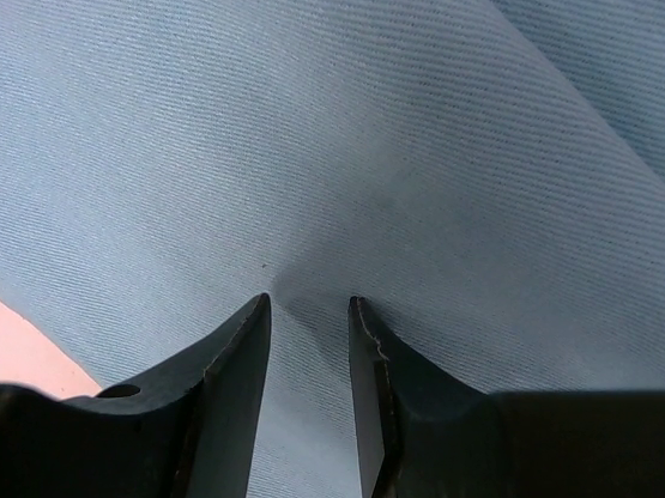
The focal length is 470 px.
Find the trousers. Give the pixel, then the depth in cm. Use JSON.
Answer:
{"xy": [303, 117], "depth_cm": 12.6}

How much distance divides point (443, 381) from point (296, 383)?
10.0 centimetres

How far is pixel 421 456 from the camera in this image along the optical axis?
0.161 feet

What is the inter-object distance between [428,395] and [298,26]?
0.092 m

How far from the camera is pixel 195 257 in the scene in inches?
6.46

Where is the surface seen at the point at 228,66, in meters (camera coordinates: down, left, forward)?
(-0.049, 0.028, 0.127)

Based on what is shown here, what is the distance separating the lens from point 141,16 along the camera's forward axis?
131 millimetres

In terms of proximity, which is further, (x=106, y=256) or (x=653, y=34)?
(x=106, y=256)

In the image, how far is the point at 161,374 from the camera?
0.084 metres

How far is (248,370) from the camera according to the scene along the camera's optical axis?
0.366 ft

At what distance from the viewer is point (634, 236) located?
10.9 cm

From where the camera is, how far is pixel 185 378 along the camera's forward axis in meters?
0.082

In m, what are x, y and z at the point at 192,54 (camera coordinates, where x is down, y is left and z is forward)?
(-0.054, 0.039, 0.129)

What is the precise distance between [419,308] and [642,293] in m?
0.056

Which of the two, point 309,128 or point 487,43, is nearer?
point 487,43

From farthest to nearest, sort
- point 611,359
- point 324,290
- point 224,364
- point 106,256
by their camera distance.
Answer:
1. point 106,256
2. point 324,290
3. point 611,359
4. point 224,364

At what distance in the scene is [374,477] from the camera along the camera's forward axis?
76mm

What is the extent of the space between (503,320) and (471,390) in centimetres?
5.8
